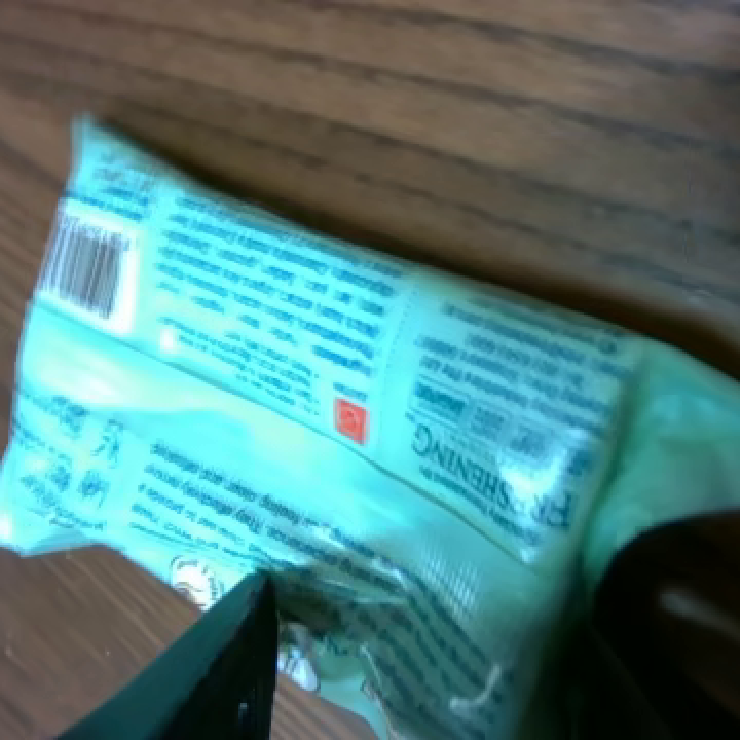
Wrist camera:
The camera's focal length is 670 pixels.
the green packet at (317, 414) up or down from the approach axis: up
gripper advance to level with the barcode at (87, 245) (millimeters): 35
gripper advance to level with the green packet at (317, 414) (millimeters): 5
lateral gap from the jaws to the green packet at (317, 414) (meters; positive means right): -0.012
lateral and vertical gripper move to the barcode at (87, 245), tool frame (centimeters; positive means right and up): -5.4, 4.4
